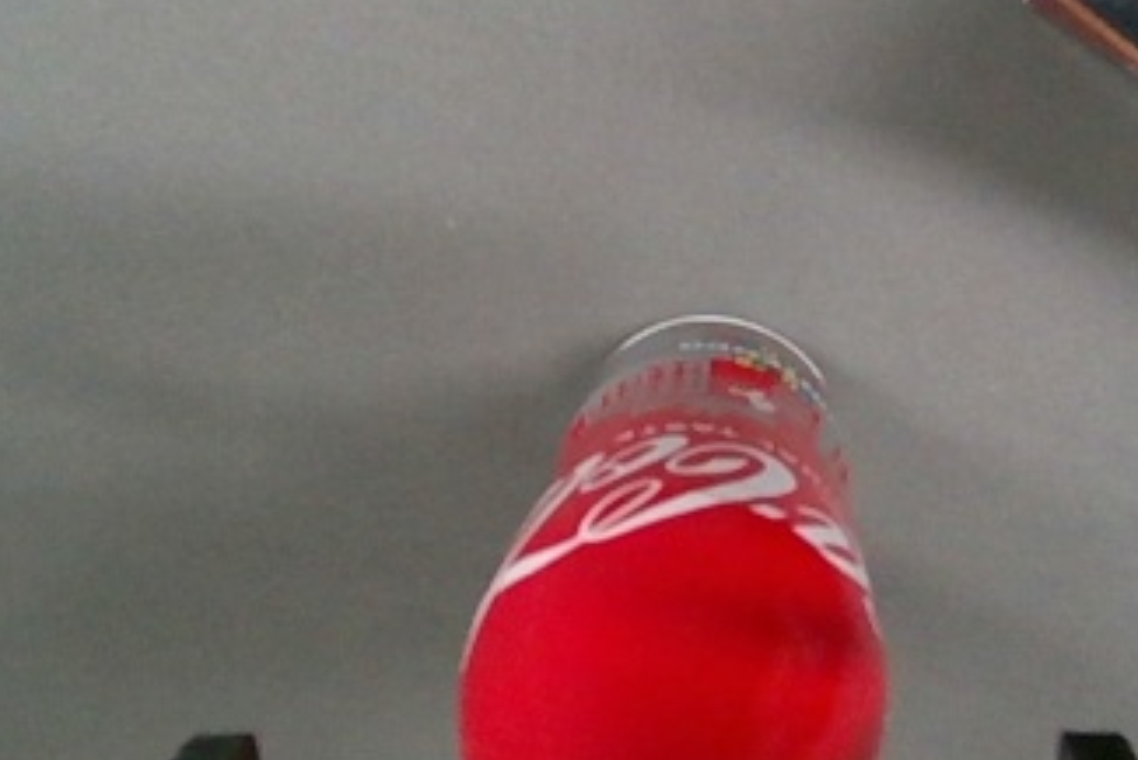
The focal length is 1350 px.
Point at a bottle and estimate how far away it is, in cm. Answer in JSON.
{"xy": [670, 688], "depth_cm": 13.4}
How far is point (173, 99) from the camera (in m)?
0.259
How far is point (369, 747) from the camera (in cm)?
28.5
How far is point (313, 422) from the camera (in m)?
0.271
